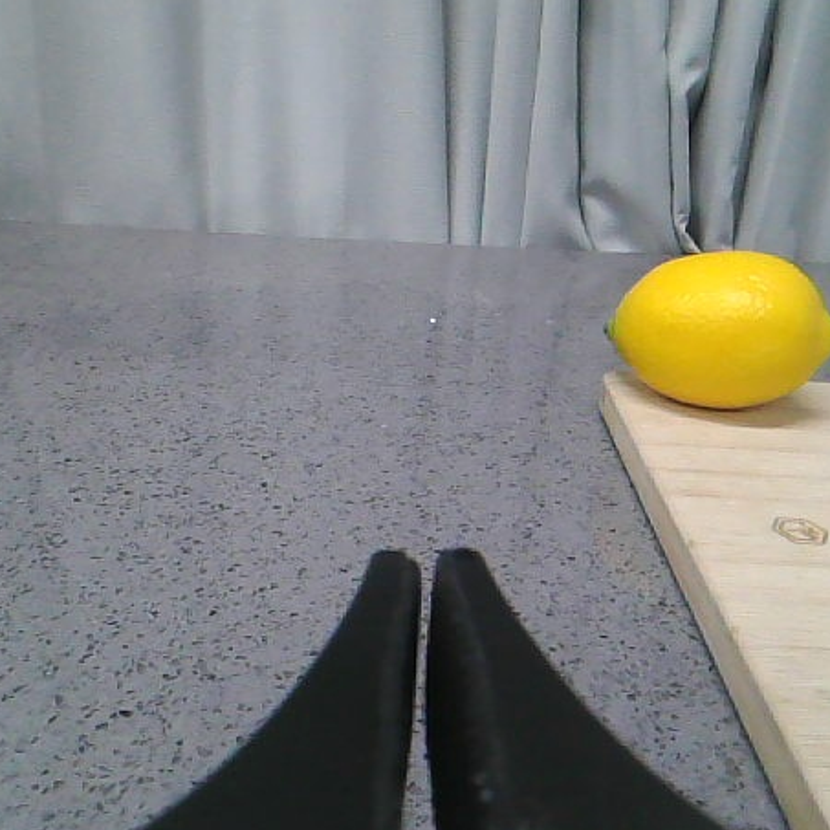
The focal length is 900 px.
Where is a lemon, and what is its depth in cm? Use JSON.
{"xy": [722, 330], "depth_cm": 35.7}
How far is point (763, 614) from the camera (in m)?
0.254
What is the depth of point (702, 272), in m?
0.372
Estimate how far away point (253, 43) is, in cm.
69.2
